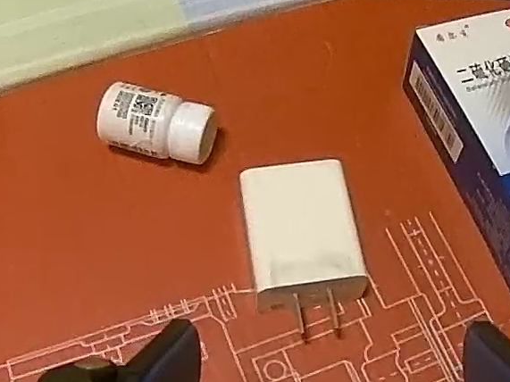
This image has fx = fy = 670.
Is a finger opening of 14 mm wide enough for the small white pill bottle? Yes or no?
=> No
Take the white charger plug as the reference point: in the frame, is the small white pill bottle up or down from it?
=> Up
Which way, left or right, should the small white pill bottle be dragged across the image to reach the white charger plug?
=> Right
